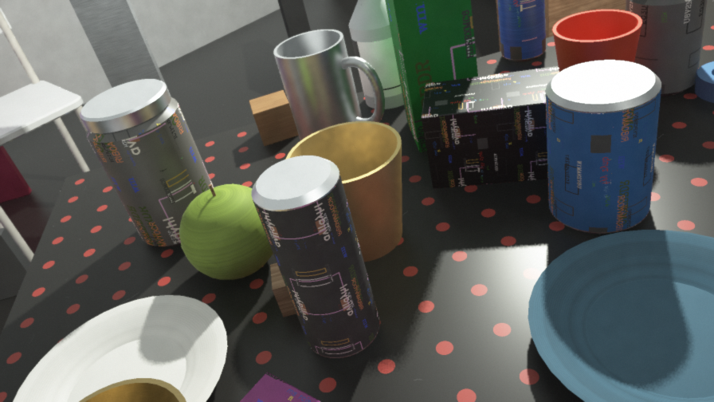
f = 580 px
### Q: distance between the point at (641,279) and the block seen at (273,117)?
41.5 centimetres

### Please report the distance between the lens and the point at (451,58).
53.6 centimetres

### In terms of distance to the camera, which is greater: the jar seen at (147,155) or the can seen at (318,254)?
the jar

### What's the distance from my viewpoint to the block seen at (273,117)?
65.6 centimetres

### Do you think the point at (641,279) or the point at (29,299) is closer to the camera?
the point at (641,279)

